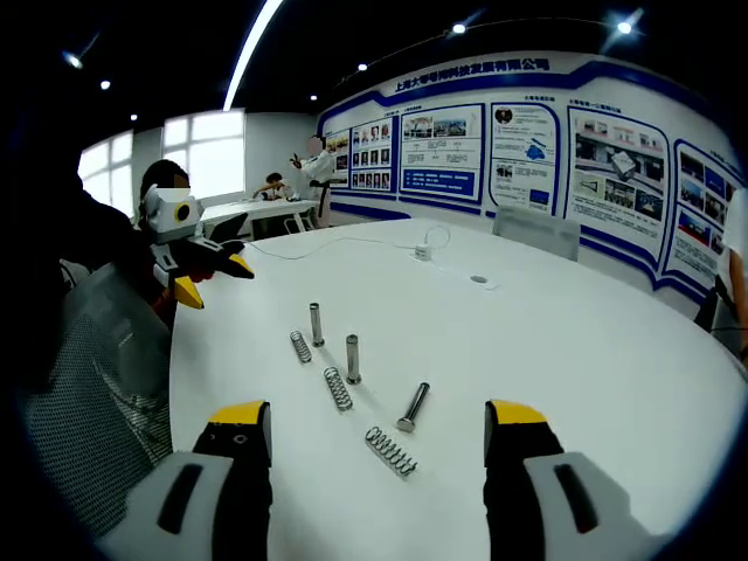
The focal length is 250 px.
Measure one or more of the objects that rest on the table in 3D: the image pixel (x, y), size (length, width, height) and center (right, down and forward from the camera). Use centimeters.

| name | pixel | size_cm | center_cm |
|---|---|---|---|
| metal pin | [406, 423] | [5.6, 1.4, 1.6] | [3.9, 12.1, 21.2] |
| metal pin | [353, 376] | [1.4, 1.1, 5.7] | [-2.0, 8.5, 24.2] |

